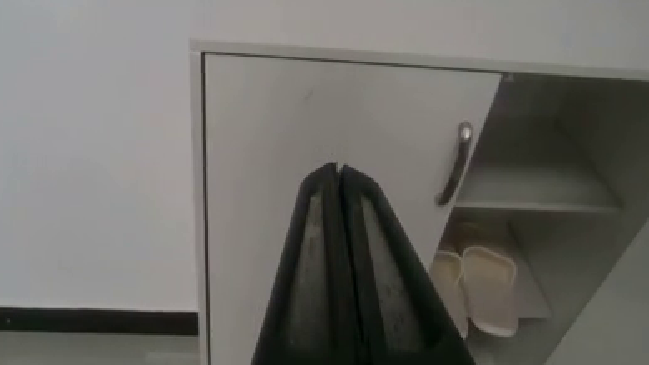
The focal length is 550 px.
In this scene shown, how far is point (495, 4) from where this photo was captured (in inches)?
22.77

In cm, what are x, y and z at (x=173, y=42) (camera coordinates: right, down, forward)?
(-20.6, -19.0, 73.9)

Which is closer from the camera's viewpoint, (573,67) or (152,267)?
(573,67)

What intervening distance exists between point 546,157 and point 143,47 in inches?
22.89

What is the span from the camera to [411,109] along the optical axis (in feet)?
1.61

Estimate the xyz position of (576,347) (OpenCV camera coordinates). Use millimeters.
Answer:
(355, 234, 780)

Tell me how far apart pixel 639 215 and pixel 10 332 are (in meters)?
1.12

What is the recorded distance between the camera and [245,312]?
2.083ft

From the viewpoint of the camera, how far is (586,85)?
2.656 ft

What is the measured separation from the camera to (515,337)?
0.95 meters

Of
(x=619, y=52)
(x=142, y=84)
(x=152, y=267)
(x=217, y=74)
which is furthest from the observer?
(x=152, y=267)

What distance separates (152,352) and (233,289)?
0.59 meters

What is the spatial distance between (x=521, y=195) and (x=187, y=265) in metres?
0.60

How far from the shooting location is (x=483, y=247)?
2.901 feet

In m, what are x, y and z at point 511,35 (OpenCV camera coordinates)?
(0.169, -0.133, 0.512)

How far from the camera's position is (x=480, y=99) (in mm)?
494

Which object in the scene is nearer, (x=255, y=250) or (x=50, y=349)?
(x=255, y=250)

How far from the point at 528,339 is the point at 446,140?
54.2cm

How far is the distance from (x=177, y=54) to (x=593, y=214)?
0.61 meters

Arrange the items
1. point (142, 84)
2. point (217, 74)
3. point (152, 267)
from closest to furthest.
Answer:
1. point (217, 74)
2. point (142, 84)
3. point (152, 267)

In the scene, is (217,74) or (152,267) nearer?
(217,74)

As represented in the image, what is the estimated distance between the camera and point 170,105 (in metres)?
0.80

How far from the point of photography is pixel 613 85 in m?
0.75
